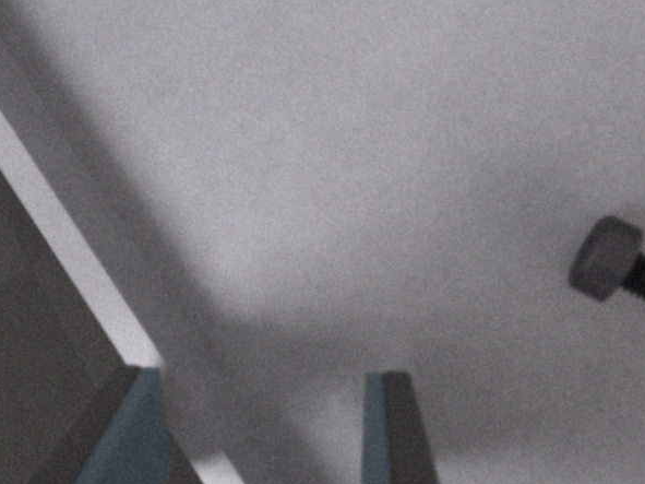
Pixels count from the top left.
1. Is the surface at (106, 481) less than 30 mm away from where the picture was taken?
no
2. please estimate depth for the surface at (455, 127)
Give it in mm.
roughly 88 mm
3. Tell me the distance from the viewpoint to the surface at (274, 119). Give it in mm.
roughly 96 mm
4. What distance is there between the surface at (118, 14) and the surface at (455, 127)? Give it in mm.
roughly 62 mm
5. The surface at (118, 14) farther than the surface at (563, 42) by? Give it in mm.
roughly 21 mm
